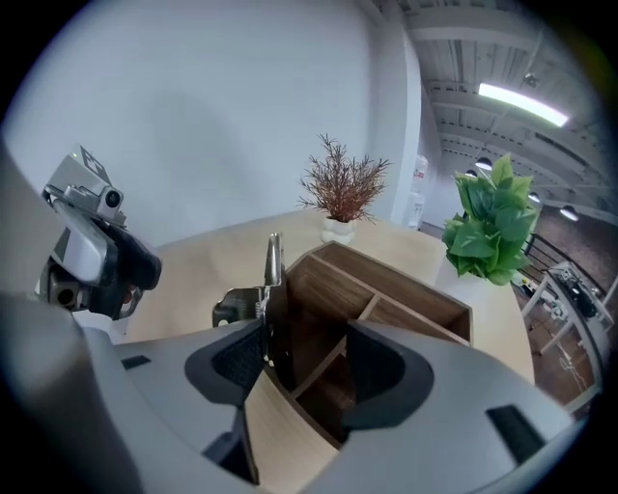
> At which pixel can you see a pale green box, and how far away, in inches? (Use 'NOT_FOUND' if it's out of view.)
NOT_FOUND
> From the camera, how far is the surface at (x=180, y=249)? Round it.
16 inches
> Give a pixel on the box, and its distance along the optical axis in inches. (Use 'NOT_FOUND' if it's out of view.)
(x=405, y=289), 6 inches
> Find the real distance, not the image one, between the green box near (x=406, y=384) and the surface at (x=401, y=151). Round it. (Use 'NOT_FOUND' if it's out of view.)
NOT_FOUND
